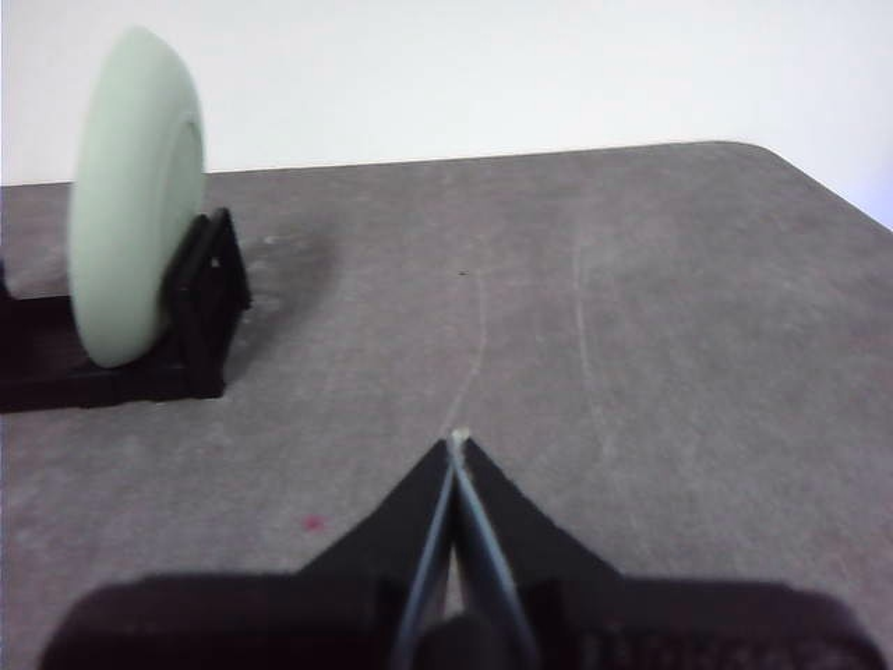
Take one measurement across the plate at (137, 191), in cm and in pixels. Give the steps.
Real size ~ 18.0 cm
Opposite edges: (105, 366), (165, 44)
Size in the image = sqrt((165 - 105)**2 + (366 - 44)**2) = 328 px
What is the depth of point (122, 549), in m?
0.30
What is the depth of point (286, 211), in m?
0.63
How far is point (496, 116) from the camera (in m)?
0.72
